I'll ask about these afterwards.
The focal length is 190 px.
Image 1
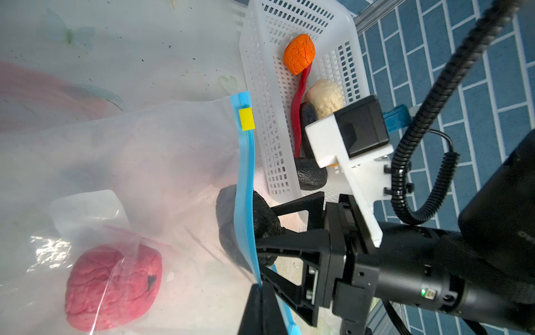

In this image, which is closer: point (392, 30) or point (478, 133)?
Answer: From the camera's viewpoint, the closer of point (392, 30) and point (478, 133) is point (478, 133).
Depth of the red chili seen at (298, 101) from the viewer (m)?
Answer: The red chili seen at (298, 101) appears at a camera distance of 0.356 m.
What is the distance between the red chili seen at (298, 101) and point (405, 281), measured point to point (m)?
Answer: Straight-line distance, the red chili seen at (298, 101) to point (405, 281): 0.311 m.
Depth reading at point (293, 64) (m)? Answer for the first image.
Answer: Along the camera's viewing axis, point (293, 64) is 0.358 m out.
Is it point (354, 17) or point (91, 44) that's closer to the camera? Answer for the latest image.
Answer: Depth-wise, of point (354, 17) and point (91, 44), the nearer is point (91, 44).
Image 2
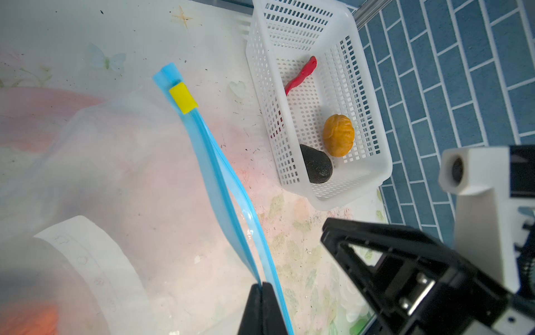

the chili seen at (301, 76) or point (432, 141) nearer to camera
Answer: Between the chili seen at (301, 76) and point (432, 141), the lens is nearest to the chili seen at (301, 76).
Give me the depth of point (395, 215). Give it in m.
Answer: The scene depth at point (395, 215) is 0.616 m.
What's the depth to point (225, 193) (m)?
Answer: By my estimate, point (225, 193) is 0.088 m from the camera.
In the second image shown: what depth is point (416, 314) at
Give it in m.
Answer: The estimated depth of point (416, 314) from the camera is 0.110 m.
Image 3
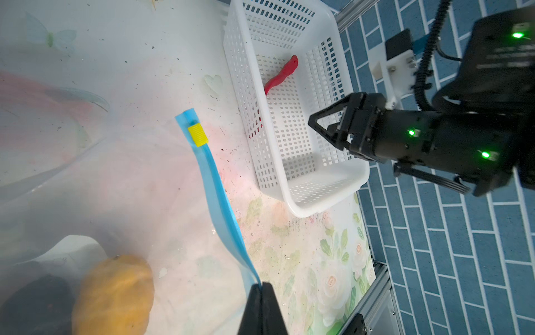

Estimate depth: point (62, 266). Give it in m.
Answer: In camera coordinates, point (62, 266) has a depth of 0.196 m.
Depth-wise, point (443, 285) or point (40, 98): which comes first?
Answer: Of the two, point (443, 285) and point (40, 98), the one nearest the camera is point (40, 98).
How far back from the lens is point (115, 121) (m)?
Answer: The distance from the camera to point (115, 121) is 0.239 m.
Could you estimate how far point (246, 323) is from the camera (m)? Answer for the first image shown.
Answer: The camera is separated from point (246, 323) by 0.062 m.
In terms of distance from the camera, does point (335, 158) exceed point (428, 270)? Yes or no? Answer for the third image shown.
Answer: no
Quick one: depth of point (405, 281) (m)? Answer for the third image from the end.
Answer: Measured from the camera, point (405, 281) is 0.121 m away.
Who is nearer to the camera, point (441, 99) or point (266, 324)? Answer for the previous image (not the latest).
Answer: For point (441, 99) versus point (266, 324), closer to the camera is point (266, 324).
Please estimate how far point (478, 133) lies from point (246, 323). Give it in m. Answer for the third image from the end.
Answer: A straight line from point (478, 133) to point (246, 323) would be 0.610 m long.
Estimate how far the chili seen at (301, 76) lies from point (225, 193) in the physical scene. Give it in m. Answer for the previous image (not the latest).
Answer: Between point (225, 193) and the chili seen at (301, 76), the distance is 0.400 m.
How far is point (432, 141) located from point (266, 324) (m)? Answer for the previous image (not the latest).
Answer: A string stretched from point (432, 141) to point (266, 324) would measure 0.647 m.
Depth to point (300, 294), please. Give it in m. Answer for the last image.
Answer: Point (300, 294) has a depth from the camera of 0.388 m.
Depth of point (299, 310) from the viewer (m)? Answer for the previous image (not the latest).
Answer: Along the camera's viewing axis, point (299, 310) is 0.363 m out.
